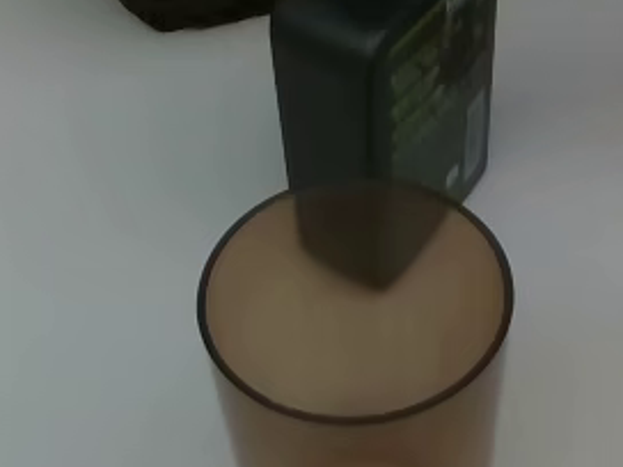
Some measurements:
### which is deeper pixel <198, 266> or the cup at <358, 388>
I'd go with pixel <198, 266>.

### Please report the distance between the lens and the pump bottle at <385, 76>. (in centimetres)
Roughly 36.7 centimetres from the viewpoint.

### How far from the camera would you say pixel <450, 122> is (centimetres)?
41.4 centimetres.

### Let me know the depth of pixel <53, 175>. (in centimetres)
About 47.3 centimetres.

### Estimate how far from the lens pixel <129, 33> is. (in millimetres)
Approximately 514 millimetres.

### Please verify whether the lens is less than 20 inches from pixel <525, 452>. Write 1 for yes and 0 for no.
1

